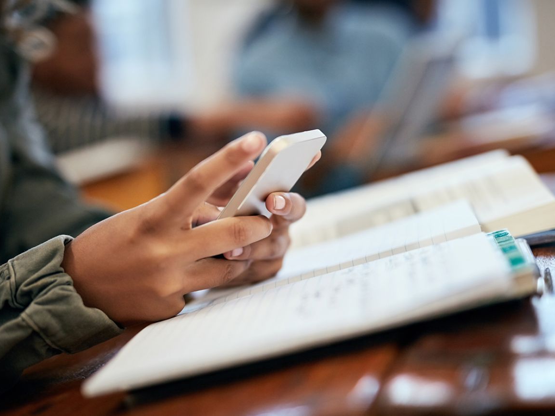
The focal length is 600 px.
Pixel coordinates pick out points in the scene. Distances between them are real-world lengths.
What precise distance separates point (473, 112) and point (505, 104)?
16 cm

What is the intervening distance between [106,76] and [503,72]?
2034 mm

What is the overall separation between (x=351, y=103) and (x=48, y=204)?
1496 mm

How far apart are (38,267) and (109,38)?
3.16 meters

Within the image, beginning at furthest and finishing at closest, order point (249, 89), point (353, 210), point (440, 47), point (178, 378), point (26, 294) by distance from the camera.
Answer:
point (249, 89), point (440, 47), point (353, 210), point (26, 294), point (178, 378)

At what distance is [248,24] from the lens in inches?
114

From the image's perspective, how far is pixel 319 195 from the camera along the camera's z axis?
56.1 inches

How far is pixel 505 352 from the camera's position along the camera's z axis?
256 mm

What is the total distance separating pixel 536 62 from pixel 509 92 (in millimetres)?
865

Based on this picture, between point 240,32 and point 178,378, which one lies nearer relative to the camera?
point 178,378

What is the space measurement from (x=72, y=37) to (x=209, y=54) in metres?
1.71

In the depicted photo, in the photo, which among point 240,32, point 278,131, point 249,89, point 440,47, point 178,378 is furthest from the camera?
point 240,32

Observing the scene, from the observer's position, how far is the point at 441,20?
9.69 ft

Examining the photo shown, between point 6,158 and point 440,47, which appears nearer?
point 6,158

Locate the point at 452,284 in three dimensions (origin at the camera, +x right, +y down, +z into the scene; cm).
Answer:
(8, 4, 28)

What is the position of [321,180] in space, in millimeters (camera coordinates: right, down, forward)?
(107, -66, 1450)

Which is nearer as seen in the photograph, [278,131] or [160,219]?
[160,219]

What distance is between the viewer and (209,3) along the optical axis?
3143 millimetres

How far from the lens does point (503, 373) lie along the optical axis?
240 millimetres

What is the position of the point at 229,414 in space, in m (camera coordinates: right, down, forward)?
(-0.02, 0.09, 0.26)

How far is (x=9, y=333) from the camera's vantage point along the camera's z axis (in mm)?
350

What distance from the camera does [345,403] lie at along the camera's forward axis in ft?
0.79

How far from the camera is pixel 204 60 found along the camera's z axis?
3209 millimetres
